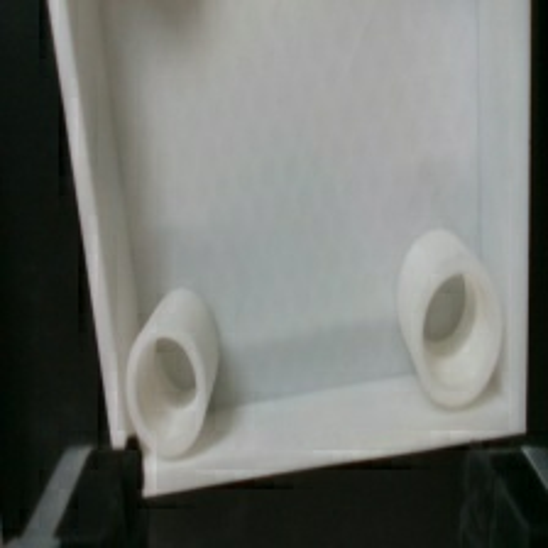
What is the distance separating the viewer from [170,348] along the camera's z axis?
181mm

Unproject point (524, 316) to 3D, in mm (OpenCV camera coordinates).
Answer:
(95, 10, 150)

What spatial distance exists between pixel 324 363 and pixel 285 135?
0.201 ft

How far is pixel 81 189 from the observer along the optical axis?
0.15 metres

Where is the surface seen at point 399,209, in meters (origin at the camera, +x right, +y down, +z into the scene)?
(0.053, -0.015, 0.168)

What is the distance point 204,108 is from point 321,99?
0.05 metres

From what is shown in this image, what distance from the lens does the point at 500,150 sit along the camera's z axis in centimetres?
14.9

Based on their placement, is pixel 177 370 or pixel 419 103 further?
pixel 177 370

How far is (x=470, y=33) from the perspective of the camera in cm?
15.6

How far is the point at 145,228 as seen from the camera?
0.17m

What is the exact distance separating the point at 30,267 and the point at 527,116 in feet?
0.70

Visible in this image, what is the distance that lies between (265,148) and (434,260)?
0.07 meters

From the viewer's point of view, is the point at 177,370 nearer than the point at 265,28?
No

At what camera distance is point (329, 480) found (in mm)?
189

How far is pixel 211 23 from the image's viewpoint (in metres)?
0.16

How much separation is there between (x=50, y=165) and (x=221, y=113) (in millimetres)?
79

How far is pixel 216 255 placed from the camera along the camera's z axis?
17.5 centimetres

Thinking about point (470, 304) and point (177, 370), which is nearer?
point (470, 304)

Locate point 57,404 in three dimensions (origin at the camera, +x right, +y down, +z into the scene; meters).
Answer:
(-0.109, 0.038, 0.192)

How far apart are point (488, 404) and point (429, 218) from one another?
0.158 feet

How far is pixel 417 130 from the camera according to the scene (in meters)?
0.16
